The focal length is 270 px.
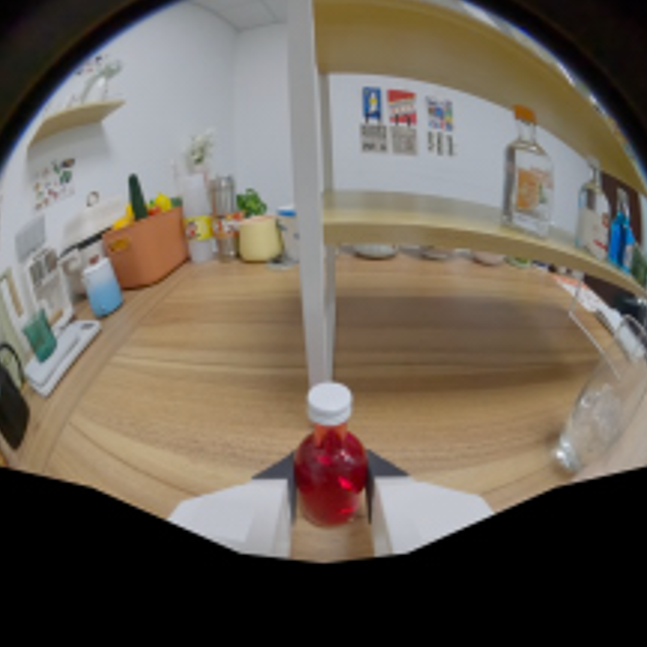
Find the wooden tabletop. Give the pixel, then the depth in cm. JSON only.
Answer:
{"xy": [214, 366], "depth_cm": 26.7}

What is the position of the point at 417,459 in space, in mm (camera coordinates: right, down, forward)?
(71, 103, 169)

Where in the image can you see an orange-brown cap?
(525, 115)

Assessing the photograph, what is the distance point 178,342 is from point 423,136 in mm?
1996

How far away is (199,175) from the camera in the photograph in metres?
0.477

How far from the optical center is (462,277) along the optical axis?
0.454 metres

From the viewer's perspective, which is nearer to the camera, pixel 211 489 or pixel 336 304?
pixel 211 489

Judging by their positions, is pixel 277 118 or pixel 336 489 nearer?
pixel 336 489

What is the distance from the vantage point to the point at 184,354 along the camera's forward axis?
0.937 feet

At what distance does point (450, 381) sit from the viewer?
235mm

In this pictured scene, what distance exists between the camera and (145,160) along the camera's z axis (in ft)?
2.378

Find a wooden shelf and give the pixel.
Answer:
[468,223]

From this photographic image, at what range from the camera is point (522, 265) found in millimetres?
517

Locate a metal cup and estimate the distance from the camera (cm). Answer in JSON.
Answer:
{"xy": [223, 193], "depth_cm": 48.4}

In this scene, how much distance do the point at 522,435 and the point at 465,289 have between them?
30.1 centimetres

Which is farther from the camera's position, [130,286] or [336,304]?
[130,286]

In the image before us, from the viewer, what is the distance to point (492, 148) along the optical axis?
1347 millimetres

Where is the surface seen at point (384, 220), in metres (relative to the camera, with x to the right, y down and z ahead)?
(0.029, -0.050, 0.116)

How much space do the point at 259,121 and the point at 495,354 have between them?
2028mm

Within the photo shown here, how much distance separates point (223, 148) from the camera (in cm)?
139.4

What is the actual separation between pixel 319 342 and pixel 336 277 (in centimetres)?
32.3
